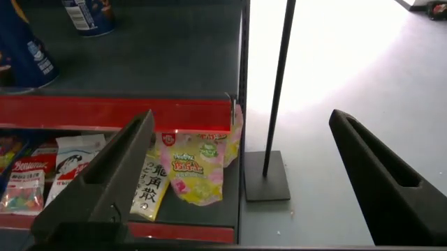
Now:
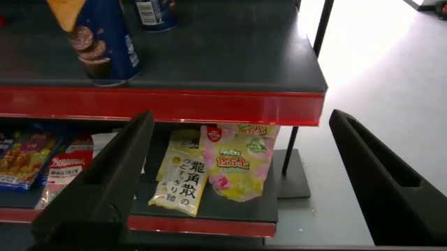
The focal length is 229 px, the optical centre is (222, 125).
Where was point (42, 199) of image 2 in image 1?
[1, 203]
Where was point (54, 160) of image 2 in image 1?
[16, 163]
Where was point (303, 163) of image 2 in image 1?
[285, 165]
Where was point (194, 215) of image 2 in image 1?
[152, 219]
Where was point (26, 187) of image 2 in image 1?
out of view
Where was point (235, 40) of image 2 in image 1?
[163, 44]
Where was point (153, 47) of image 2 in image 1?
[80, 52]
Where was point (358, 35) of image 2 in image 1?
[348, 34]
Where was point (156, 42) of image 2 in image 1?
[86, 47]
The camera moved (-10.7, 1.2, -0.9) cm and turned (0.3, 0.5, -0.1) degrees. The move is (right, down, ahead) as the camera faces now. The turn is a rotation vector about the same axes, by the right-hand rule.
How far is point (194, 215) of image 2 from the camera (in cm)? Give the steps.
In image 1: (152, 219)
Lens distortion: small
With the camera's turn undone = (152, 219) rotated by (-0.3, -0.5, 0.1) degrees = (149, 221)
Shift in x = 149 - 194 = -45 px
Pixels from centre = 149 - 222 = -73 px
Depth = (focal length * move right - pixels from centre * move ahead) / shift = (229 * (-10.7) - (-73) * (-0.9)) / (-45) = (-2450.3 - 65.7) / (-45) = -2516 / (-45) = 55.9 cm
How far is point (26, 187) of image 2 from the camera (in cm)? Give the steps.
In image 1: out of view, so can't triangulate
Depth by eye ≈ 61.4 cm
